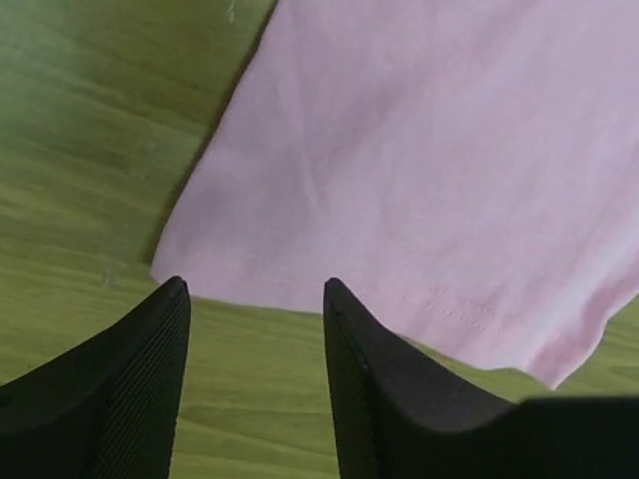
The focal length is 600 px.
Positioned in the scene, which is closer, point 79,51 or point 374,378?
point 374,378

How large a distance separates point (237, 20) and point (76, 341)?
4.70 inches

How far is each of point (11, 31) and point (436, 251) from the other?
0.149m

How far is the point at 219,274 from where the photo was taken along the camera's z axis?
0.651ft

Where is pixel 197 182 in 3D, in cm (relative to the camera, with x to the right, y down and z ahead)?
(-3.6, -1.7, 17.7)

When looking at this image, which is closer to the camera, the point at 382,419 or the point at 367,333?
the point at 382,419

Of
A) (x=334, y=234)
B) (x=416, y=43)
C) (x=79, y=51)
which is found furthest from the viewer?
(x=334, y=234)

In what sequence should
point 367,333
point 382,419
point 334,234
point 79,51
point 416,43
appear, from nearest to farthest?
point 382,419
point 367,333
point 79,51
point 416,43
point 334,234

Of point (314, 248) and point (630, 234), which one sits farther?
point (630, 234)

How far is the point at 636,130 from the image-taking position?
0.207m

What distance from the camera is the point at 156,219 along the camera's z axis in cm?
18.1

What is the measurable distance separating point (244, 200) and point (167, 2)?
0.207ft

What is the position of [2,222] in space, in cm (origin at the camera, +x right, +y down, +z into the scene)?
(-9.2, -0.5, 16.9)

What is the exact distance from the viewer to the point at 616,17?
7.12 inches

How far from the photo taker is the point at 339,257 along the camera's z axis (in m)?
0.206

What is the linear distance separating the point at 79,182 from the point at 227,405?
0.111 metres

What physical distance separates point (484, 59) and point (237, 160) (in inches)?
3.08

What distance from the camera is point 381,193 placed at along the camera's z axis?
0.641ft

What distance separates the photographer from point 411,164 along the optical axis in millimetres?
192

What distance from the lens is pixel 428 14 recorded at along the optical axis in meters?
0.166

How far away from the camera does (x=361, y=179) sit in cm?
19.1

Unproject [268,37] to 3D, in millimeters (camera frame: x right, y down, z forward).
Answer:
(-14, -54, 158)

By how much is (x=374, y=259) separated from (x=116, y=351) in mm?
126
